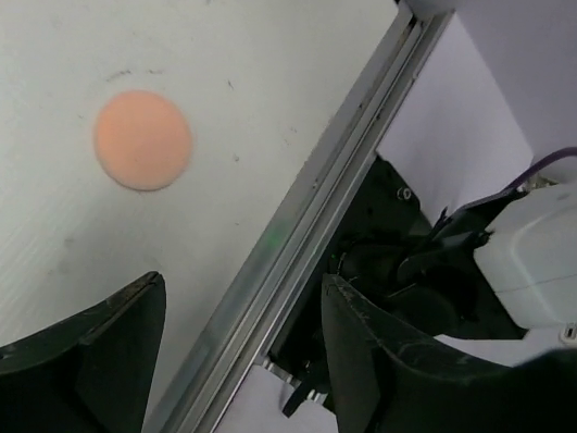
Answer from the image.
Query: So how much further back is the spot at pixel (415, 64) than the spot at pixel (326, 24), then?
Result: 7.2 cm.
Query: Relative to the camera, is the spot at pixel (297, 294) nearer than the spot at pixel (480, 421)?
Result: No.
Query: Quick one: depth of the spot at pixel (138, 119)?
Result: 25.6 cm.
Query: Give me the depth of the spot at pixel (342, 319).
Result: 10.9 cm.
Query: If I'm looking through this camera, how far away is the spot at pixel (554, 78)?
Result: 45.8 cm.
